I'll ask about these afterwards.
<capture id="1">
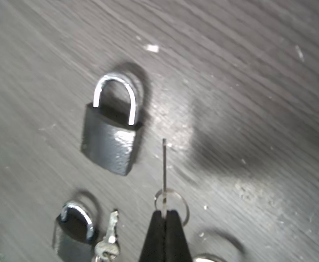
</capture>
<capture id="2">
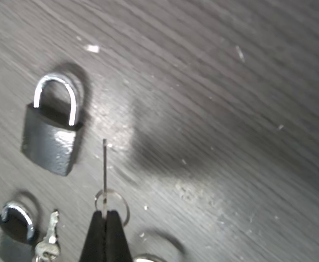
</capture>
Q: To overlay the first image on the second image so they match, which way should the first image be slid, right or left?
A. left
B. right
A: A
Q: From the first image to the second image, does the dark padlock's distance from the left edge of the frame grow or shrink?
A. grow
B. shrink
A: B
